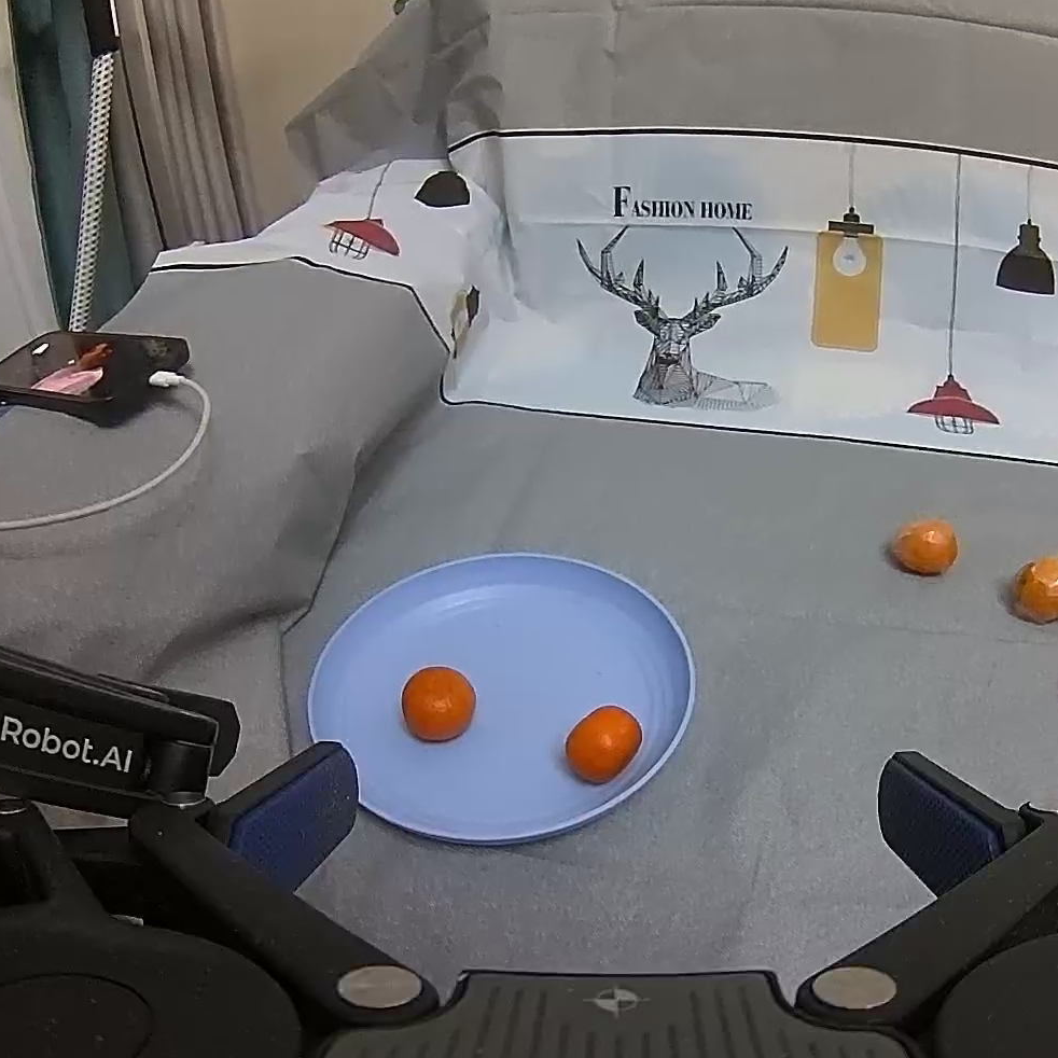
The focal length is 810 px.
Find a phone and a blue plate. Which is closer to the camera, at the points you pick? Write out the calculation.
Phone: pixel (84, 375), depth ≈ 38.9 cm
Blue plate: pixel (551, 638), depth ≈ 44.8 cm
Depths: 38.9 < 44.8
Closer: phone
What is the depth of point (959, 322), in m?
0.66
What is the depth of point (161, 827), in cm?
8.1
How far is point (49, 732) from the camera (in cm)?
10.6
